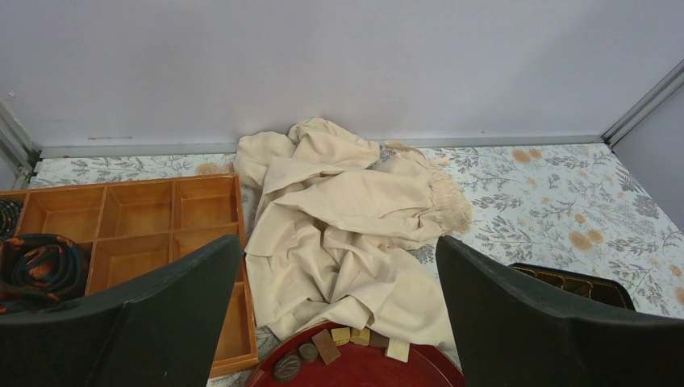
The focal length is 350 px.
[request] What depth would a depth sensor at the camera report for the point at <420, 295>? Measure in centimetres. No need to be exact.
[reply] 45
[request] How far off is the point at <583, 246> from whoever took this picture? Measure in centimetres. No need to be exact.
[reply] 60
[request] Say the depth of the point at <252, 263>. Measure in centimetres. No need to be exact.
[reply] 42
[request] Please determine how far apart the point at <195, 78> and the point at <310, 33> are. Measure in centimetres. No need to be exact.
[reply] 18
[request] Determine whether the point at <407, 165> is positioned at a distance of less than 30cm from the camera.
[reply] no
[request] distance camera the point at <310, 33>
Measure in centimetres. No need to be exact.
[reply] 48
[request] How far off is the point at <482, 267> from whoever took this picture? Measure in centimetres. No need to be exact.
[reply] 10
